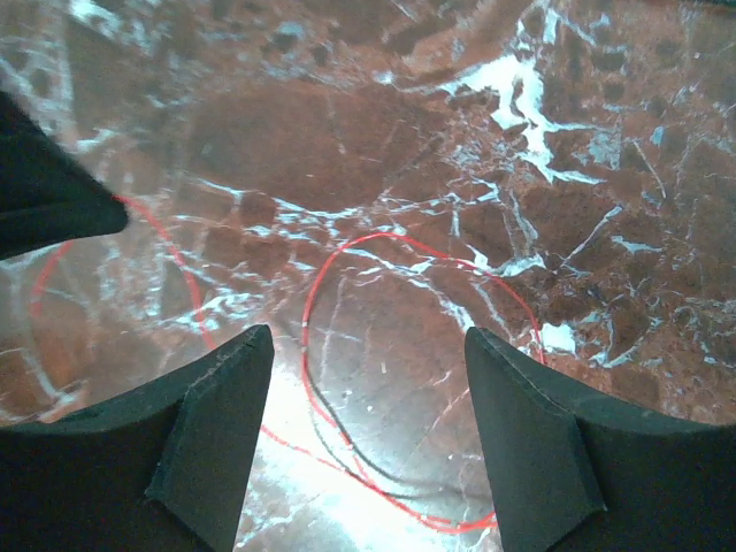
How far away does point (665, 116) sit from the point where this was shot? Report lengths in mm. Reply in plain English.
I'd estimate 210 mm.
Are the camera and point (415, 483) separated by more than 100 mm? (yes/no)
yes
please estimate depth for point (87, 428)
Report lengths in mm. Reply in plain English.
I'd estimate 61 mm.
What's the distance from my viewpoint to point (649, 369)? Report lengths in mm. Reply in plain English.
The depth is 207 mm.
Need depth of point (669, 282) from the camera. Report lengths in mm. Reply in plain English.
Depth: 207 mm.
What is the direct line distance between point (415, 483) and point (649, 369)? Report lengths in mm. Reply in plain English.
It comes to 127 mm.
